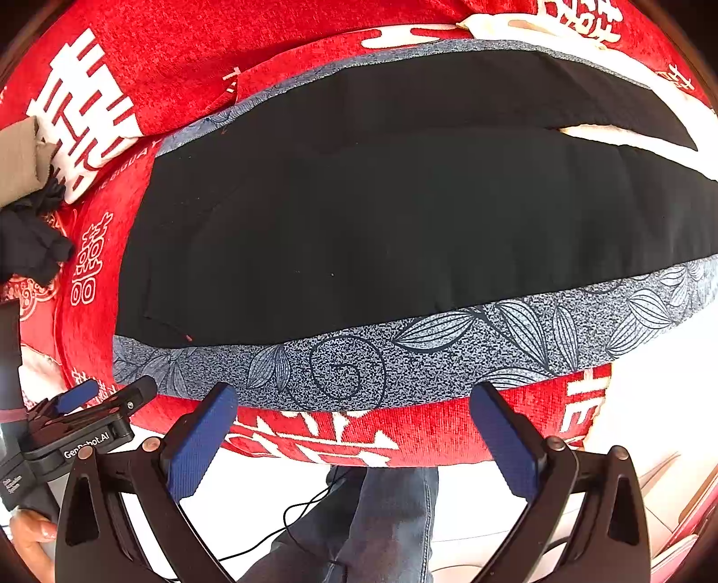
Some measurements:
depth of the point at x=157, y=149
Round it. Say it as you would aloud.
Thirty-two centimetres.
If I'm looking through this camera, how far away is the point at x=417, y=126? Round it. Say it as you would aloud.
Eighteen centimetres.
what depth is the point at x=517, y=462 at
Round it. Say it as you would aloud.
Seven centimetres.
